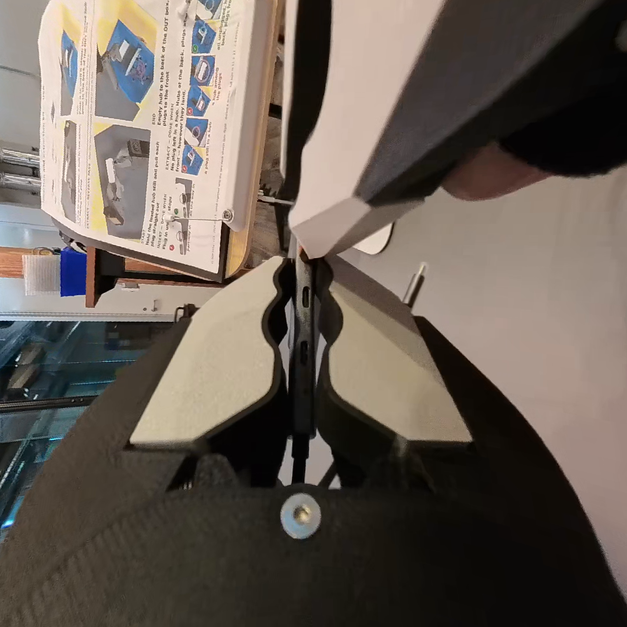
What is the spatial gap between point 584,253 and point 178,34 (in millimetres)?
399

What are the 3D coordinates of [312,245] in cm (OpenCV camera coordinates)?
(0.0, -2.1, 9.6)

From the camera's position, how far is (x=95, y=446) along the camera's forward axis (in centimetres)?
6.3

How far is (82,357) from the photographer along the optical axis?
4337 mm

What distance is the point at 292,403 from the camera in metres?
0.100

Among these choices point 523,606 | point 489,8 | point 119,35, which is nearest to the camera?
point 489,8

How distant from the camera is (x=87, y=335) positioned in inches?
165.01

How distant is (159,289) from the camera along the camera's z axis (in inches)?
153.05

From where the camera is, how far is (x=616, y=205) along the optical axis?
0.192m

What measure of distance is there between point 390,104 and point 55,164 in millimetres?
601

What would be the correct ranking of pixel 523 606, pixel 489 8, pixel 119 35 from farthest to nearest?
1. pixel 119 35
2. pixel 523 606
3. pixel 489 8

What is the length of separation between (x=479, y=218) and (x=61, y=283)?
1.689 m

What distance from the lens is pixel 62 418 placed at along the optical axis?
13.865 ft

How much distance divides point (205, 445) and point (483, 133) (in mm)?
65

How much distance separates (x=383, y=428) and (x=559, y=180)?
0.240 m

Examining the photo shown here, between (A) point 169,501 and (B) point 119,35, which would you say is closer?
(A) point 169,501

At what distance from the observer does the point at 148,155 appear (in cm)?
34.9

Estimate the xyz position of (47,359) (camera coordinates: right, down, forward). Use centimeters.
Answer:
(-342.1, 55.9, 423.1)

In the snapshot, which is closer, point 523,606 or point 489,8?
point 489,8

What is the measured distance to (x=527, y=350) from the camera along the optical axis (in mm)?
241

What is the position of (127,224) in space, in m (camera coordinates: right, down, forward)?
(-0.220, -0.108, 0.378)

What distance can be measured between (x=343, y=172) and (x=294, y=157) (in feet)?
0.140
